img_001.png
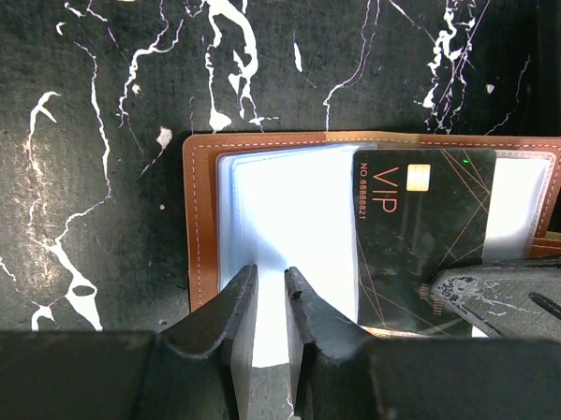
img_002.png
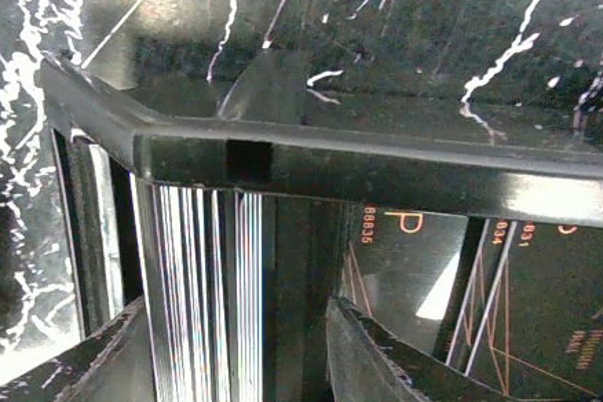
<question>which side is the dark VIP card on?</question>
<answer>right</answer>
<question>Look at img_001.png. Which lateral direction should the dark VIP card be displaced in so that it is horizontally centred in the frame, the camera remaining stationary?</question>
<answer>left</answer>
